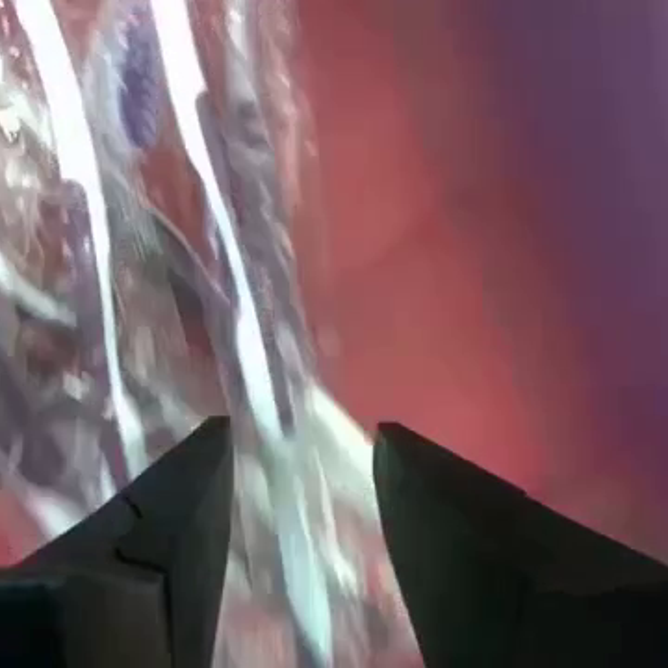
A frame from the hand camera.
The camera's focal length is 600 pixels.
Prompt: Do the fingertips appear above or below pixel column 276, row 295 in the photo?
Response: Below

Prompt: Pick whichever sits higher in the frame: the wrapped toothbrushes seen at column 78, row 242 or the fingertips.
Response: The wrapped toothbrushes seen at column 78, row 242

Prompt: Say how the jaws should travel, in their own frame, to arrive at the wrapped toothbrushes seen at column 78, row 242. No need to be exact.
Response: Left: 46 millimetres / up: 31 millimetres / forward: 29 millimetres

